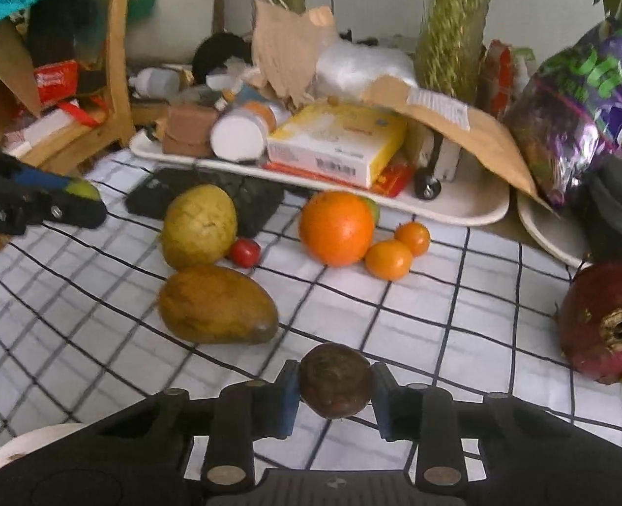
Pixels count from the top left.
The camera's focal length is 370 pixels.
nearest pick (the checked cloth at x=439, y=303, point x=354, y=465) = Point x=354, y=465
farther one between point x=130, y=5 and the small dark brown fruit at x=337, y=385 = Point x=130, y=5
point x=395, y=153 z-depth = 36 centimetres
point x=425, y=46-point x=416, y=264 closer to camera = Point x=416, y=264
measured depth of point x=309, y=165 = 34 centimetres
